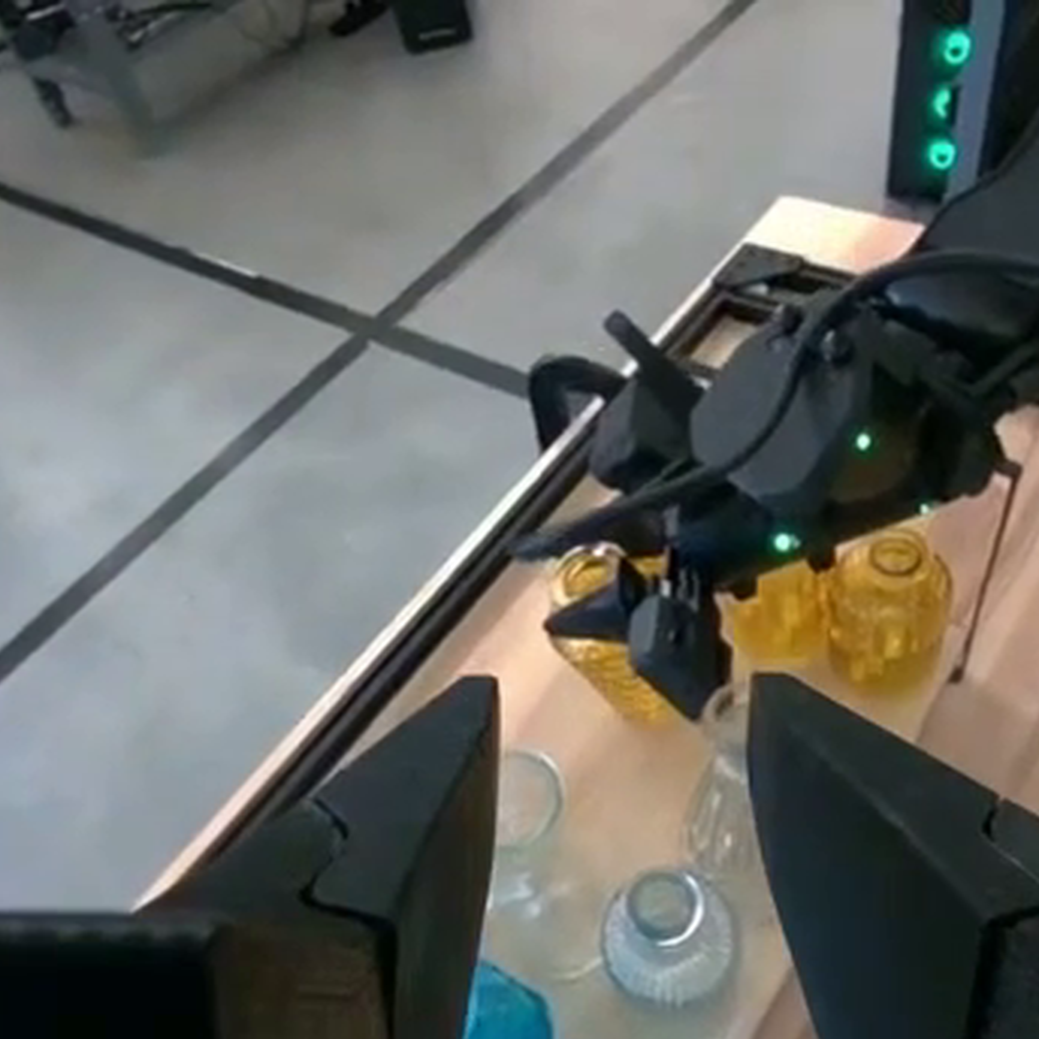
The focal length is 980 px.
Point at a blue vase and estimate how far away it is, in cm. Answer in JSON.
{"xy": [511, 1025], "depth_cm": 38.5}
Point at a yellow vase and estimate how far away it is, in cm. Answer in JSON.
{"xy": [886, 587], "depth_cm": 49.1}
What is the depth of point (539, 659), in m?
0.657
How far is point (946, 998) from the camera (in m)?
0.066
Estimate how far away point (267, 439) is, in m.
2.205
